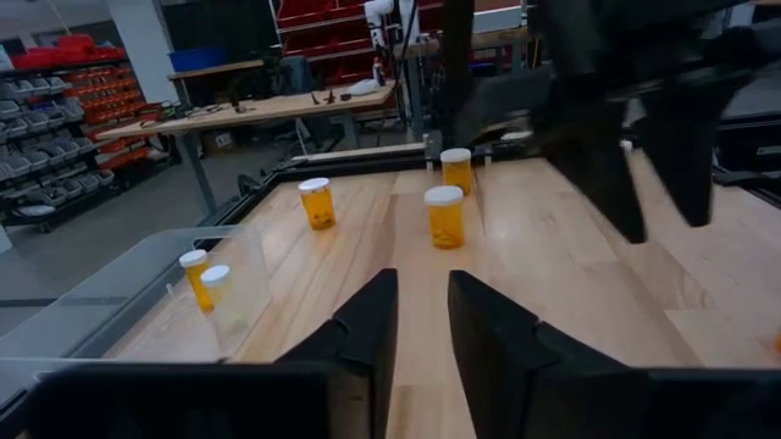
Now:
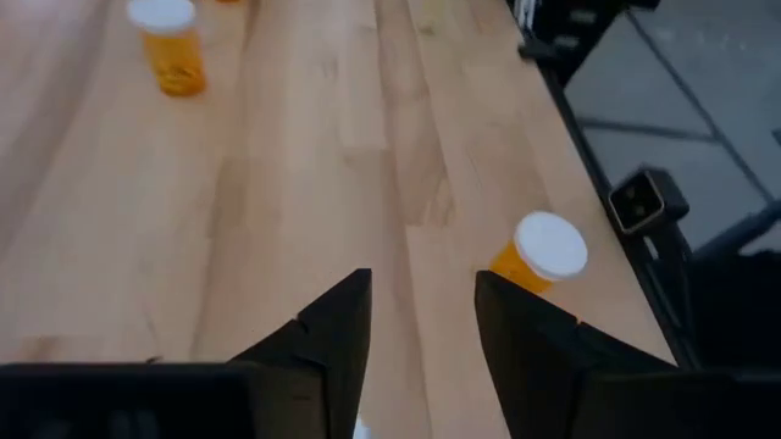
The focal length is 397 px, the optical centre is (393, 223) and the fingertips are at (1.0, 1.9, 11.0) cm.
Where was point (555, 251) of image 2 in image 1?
out of view
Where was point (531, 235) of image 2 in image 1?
out of view
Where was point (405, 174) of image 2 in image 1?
[645, 276]
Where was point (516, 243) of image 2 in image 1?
out of view
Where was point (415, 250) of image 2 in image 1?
[682, 326]
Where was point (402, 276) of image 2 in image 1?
[677, 344]
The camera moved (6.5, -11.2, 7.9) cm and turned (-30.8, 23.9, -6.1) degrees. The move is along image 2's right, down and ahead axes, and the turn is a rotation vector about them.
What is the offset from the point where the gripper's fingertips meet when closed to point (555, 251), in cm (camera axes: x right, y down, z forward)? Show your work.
In image 1: out of view, so can't triangulate
Depth ≈ 24.1 cm
Right of the camera = (x - centre x) × depth / focal length = (555 - 393) × 24.1 / 397 = 9.8 cm
Down from the camera = (y - centre y) × depth / focal length = (251 - 223) × 24.1 / 397 = 1.7 cm
From the fingertips = (right, down, depth) - fingertips = (9.8, 1.7, 24.1) - (1.0, 1.9, 11.0) = (8.8, -0.2, 13.1) cm
Between the fingers? no
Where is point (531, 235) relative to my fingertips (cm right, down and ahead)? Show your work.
In image 1: out of view, so can't triangulate
Depth ≈ 24.5 cm
Right of the camera = (x - centre x) × depth / focal length = (531 - 393) × 24.5 / 397 = 8.5 cm
Down from the camera = (y - centre y) × depth / focal length = (235 - 223) × 24.5 / 397 = 0.7 cm
From the fingertips = (right, down, depth) - fingertips = (8.5, 0.7, 24.5) - (1.0, 1.9, 11.0) = (7.5, -1.2, 13.5) cm
Between the fingers? no
